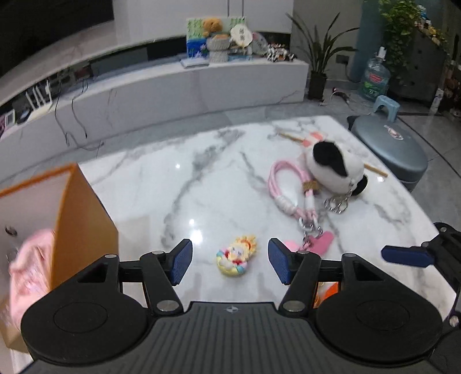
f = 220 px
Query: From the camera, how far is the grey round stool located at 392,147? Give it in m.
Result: 0.398 m.
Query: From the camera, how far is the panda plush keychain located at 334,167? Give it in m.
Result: 0.242 m.
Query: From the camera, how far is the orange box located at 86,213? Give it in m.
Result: 0.169 m.
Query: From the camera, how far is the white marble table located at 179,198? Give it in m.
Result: 0.287 m.
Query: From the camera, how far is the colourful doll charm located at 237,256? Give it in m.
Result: 0.213 m.
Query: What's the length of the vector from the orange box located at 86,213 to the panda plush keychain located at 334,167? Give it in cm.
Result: 27.8 cm.
